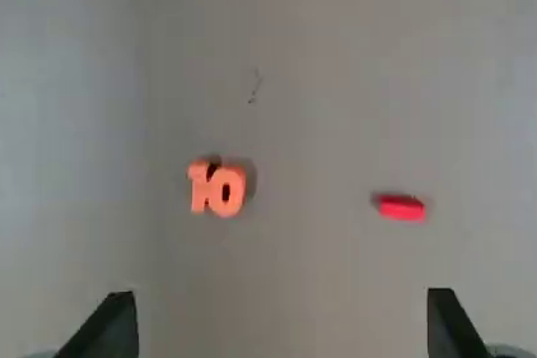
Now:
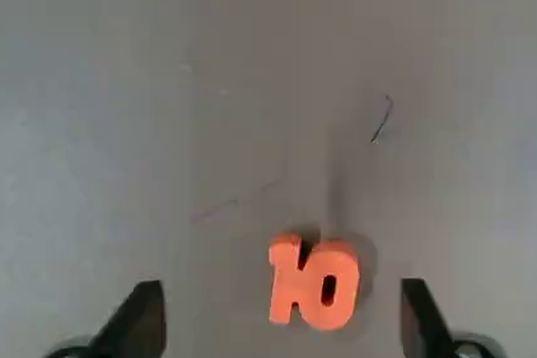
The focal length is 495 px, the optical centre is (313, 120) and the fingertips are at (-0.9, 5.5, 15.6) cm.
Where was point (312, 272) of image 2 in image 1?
[215, 183]
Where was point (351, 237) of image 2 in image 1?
[240, 160]
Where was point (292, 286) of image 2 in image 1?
[203, 191]
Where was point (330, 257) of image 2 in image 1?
[225, 174]
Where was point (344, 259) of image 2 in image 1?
[234, 174]
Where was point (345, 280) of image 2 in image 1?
[235, 187]
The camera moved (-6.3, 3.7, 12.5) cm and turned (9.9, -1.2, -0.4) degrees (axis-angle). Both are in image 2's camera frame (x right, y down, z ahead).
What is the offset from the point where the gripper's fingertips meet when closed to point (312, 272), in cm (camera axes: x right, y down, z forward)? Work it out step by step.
Same point in image 1: (215, 183)
Lens distortion: small
Without the rotation = (215, 183) rotated by (-9.9, 1.2, 0.4) degrees = (221, 272)
Parallax in x = 221 − 312 = -91 px
Pixels from centre = 221 − 313 = -92 px
Depth = (focal length × move right − pixels from centre × move ahead) ÷ parallax = (495 × (-6.3) − (-92) × 12.5) ÷ (-91) = (-3118.5 − (-1150)) ÷ (-91) = -1968.5 ÷ (-91) = 21.6 cm
Right of the camera = (x − centre x) × depth ÷ focal length = (312 − 313) × 21.6 ÷ 495 = 0.0 cm
Down from the camera = (y − centre y) × depth ÷ focal length = (272 − 120) × 21.6 ÷ 495 = 6.6 cm
From the fingertips = (right, down, depth) − fingertips = (0.0, 6.6, 21.6) − (-0.9, 5.5, 15.6) = (0.9, 1.1, 6.0) cm
If I closed now, would that point be between the fingertips? no
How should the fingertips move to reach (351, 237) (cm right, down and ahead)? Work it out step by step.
Same point in image 1: (240, 160)
Lens distortion: small
Without the rotation = (240, 160) rotated by (-9.9, 1.2, 0.4) degrees = (248, 247)
Parallax in x = 248 − 351 = -103 px
Pixels from centre = 248 − 313 = -65 px
Depth = (focal length × move right − pixels from centre × move ahead) ÷ parallax = (495 × (-6.3) − (-65) × 12.5) ÷ (-103) = (-3118.5 − (-812.5)) ÷ (-103) = -2306 ÷ (-103) = 22.4 cm
Right of the camera = (x − centre x) × depth ÷ focal length = (351 − 313) × 22.4 ÷ 495 = 1.7 cm
Down from the camera = (y − centre y) × depth ÷ focal length = (237 − 120) × 22.4 ÷ 495 = 5.3 cm
From the fingertips = (right, down, depth) − fingertips = (1.7, 5.3, 22.4) − (-0.9, 5.5, 15.6) = (2.6, -0.2, 6.8) cm
If I closed now, would that point be between the fingertips? no
